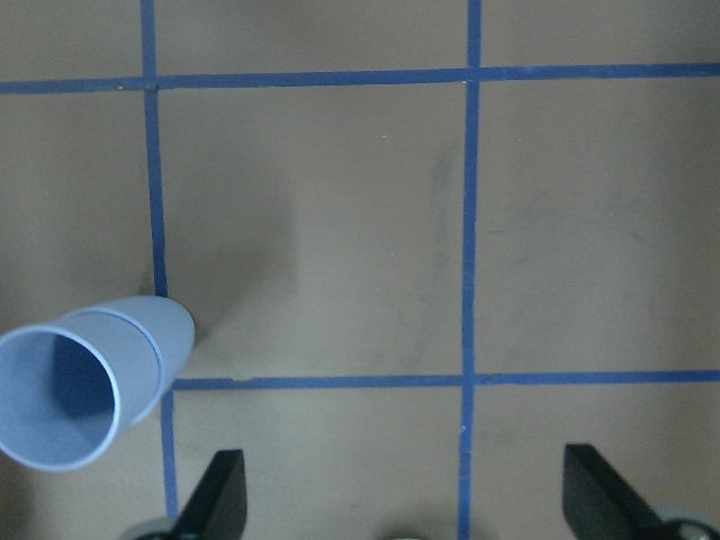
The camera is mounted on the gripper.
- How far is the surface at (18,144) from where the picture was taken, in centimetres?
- 40.2 centimetres
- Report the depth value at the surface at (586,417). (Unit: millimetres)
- 427 millimetres
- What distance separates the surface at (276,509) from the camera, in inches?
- 17.4 inches
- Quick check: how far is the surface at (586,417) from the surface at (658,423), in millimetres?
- 60 millimetres
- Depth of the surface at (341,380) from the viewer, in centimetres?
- 42.5 centimetres
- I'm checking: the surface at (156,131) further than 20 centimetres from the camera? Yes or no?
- Yes
